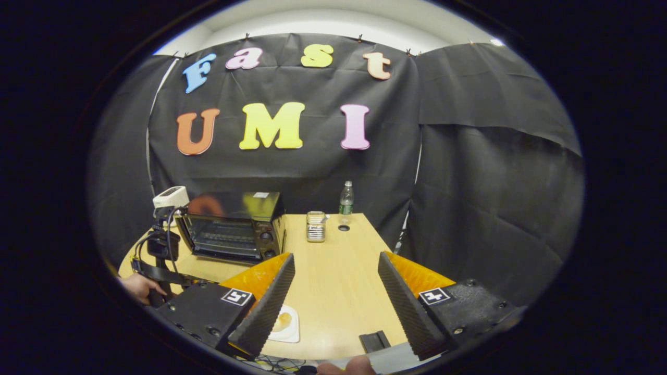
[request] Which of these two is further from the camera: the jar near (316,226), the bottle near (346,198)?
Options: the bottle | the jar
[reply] the bottle
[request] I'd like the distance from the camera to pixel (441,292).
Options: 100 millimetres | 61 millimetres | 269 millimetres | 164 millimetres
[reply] 61 millimetres
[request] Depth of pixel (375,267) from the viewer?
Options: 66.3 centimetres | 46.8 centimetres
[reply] 46.8 centimetres
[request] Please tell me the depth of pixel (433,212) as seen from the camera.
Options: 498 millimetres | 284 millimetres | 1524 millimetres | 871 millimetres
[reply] 871 millimetres
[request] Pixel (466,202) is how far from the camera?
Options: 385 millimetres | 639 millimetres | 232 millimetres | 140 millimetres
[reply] 639 millimetres
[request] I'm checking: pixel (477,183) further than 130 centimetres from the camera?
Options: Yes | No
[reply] No
